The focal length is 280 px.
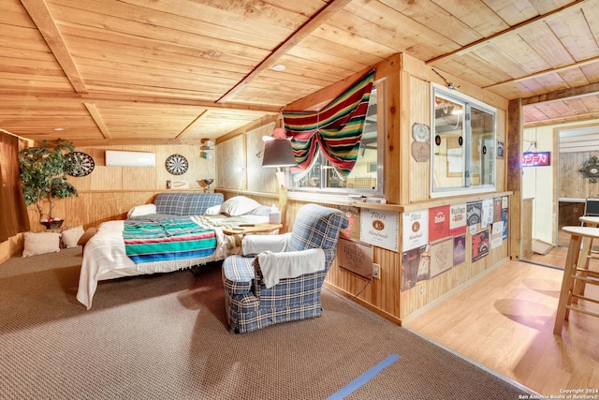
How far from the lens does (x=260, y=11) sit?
1593 millimetres

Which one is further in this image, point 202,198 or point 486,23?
point 202,198

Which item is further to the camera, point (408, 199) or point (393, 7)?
point (408, 199)

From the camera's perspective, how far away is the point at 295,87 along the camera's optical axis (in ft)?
9.93

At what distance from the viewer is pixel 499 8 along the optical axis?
5.58 ft

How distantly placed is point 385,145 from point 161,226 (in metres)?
3.00

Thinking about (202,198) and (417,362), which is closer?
(417,362)

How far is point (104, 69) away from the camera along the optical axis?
2.30 metres

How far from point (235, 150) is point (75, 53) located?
11.1 ft

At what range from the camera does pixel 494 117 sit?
3658mm

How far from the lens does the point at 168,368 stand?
183 cm

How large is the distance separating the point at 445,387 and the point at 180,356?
174 centimetres

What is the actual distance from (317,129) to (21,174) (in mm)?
4754

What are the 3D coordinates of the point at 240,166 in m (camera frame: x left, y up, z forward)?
(1.11, 0.63, 5.16)

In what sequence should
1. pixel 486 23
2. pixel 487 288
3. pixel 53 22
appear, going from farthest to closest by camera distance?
pixel 487 288 > pixel 486 23 > pixel 53 22

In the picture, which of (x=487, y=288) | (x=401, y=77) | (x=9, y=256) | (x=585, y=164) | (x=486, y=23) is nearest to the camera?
(x=486, y=23)

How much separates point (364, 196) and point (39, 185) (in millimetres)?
5245

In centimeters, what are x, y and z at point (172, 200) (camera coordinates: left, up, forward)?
(252, -2, 552)

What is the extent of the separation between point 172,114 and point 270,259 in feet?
9.18

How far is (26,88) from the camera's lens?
8.40ft

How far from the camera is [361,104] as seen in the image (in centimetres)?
259

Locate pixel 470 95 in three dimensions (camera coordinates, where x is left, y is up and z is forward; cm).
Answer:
(-193, 118, 313)

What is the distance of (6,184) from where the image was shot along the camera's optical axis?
3.97 m
